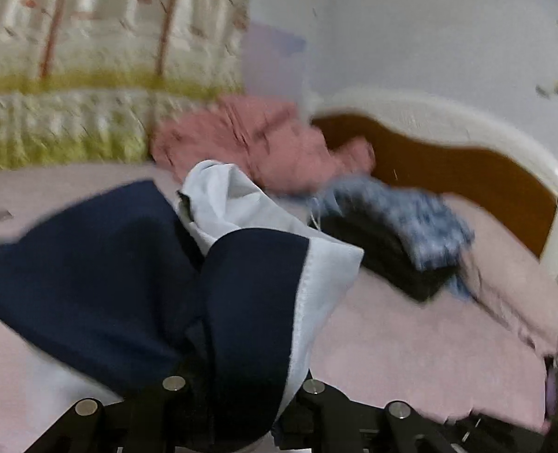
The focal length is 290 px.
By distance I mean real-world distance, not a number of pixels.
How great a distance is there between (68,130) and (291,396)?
1257mm

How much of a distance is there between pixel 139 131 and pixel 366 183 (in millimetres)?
905

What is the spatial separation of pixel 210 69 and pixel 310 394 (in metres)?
1.38

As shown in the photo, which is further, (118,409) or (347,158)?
(347,158)

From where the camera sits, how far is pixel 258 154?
100.3 cm

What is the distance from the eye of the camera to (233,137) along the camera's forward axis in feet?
3.40

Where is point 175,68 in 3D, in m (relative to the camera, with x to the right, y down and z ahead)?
(-0.426, -0.715, 1.064)

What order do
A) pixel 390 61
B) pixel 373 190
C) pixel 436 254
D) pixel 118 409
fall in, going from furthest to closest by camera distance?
pixel 390 61 > pixel 373 190 > pixel 436 254 > pixel 118 409

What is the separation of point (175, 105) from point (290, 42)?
0.78m

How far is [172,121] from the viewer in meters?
1.07

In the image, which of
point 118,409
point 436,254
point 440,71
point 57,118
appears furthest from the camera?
point 440,71

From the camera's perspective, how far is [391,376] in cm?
30.0

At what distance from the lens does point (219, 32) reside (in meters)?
1.12

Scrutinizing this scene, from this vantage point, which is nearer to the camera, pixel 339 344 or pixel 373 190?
pixel 339 344

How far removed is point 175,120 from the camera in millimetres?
1075

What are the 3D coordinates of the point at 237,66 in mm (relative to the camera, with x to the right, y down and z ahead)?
(-176, -798, 1245)

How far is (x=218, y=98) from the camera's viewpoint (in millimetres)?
1107

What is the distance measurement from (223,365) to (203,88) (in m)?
1.34

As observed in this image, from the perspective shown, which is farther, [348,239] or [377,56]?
[377,56]

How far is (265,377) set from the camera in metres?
0.07

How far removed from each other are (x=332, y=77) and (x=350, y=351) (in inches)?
60.02

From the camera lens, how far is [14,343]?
0.19 metres

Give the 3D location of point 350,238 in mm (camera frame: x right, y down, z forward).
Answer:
(161, 25, 629)
